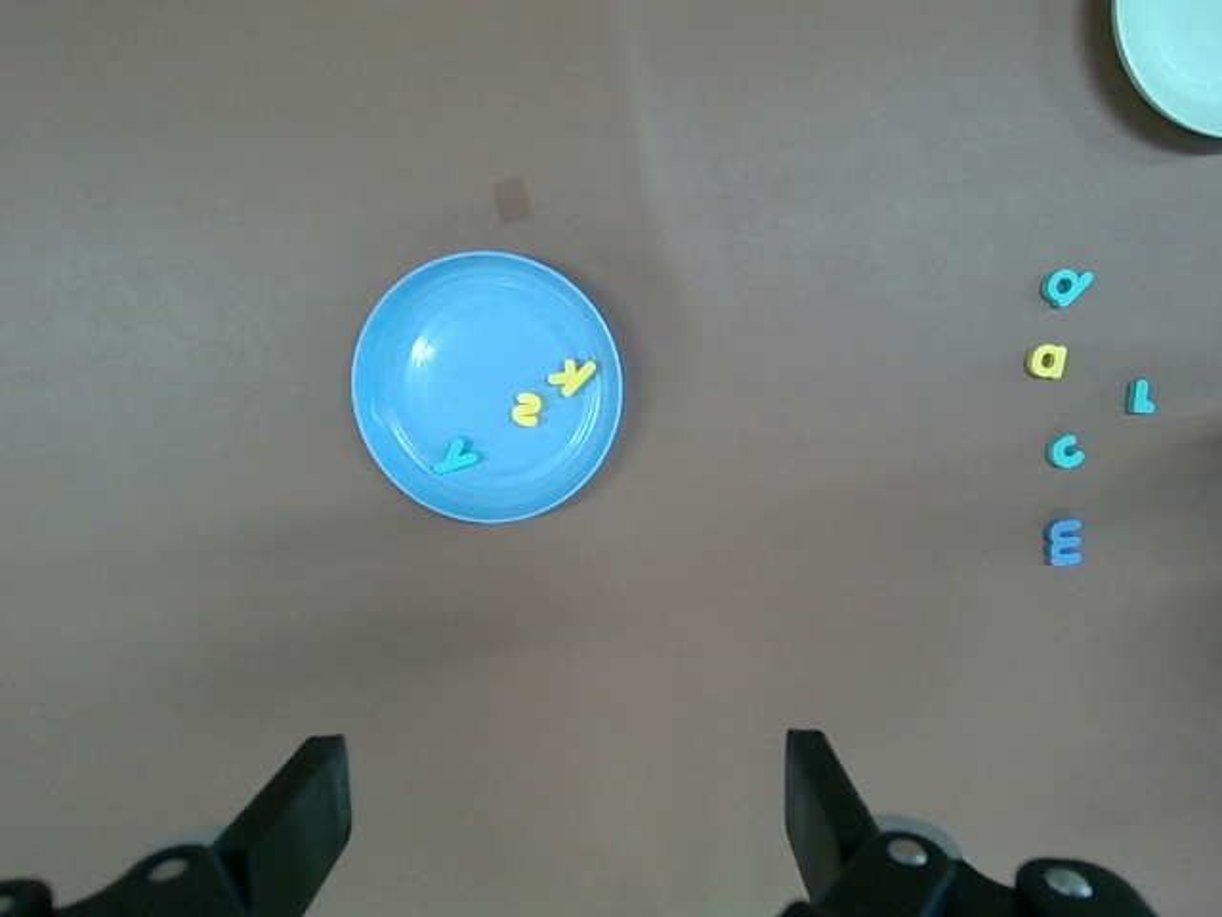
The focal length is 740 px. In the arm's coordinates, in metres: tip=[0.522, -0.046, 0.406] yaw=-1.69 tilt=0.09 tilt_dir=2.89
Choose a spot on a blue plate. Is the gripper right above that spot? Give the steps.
Blue plate: at (485, 363)
Spot straight below the gripper: (610, 451)
Gap right in the image ≈ -0.092 m
Gap up in the image ≈ 0.070 m
Image right, in the arm's axes = (cos(yaw), sin(yaw)) = (cos(-1.69), sin(-1.69)) = (-0.119, -0.993)
Image up, in the arm's axes = (-sin(yaw), cos(yaw)) = (0.993, -0.119)
Move = gap right · image right + gap up · image up = -0.092 · (-0.119, -0.993) + 0.070 · (0.993, -0.119) = (0.080, 0.083) m
Goal = tip + move = (0.522, -0.046) + (0.080, 0.083) = (0.602, 0.037) m
Length of the move = √(0.080² + 0.083²) = 0.115 m
Lined up (within 0.02 m)? 0.115 ≥ 0.02, so no
